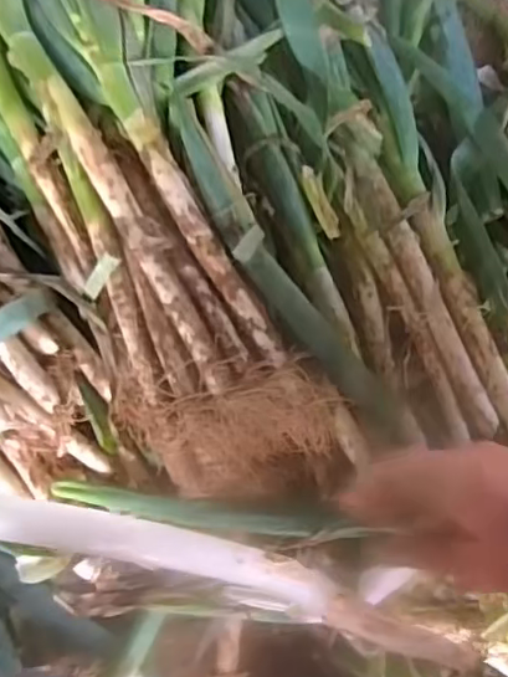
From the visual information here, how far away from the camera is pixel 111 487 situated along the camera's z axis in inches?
29.40

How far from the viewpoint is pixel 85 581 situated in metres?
0.76

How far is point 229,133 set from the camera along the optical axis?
0.78 metres

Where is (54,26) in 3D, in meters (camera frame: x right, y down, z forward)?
(-0.187, -0.297, 0.805)

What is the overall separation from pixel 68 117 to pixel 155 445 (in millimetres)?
329

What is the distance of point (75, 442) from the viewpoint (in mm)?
760

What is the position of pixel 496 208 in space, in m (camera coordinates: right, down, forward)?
(0.275, -0.144, 0.788)

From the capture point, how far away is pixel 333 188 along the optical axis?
790 millimetres

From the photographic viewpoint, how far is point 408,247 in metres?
0.77

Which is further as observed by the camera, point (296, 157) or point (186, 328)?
point (296, 157)

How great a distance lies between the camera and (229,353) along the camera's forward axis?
68.8cm

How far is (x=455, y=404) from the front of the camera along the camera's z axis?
2.282 ft

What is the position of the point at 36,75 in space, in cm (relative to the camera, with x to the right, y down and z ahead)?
(-20.6, -25.1, 80.4)

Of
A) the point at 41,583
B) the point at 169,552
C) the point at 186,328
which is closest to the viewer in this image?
the point at 169,552

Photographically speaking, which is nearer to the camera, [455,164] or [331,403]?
[331,403]

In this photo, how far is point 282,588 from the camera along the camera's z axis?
0.31 metres

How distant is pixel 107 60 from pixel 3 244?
221 mm

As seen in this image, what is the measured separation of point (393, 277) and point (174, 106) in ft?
0.89

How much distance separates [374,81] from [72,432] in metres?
0.51

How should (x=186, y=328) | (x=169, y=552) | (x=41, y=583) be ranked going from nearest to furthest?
(x=169, y=552) < (x=186, y=328) < (x=41, y=583)

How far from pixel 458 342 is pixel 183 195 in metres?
0.31

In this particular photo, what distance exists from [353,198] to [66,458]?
42.3 centimetres
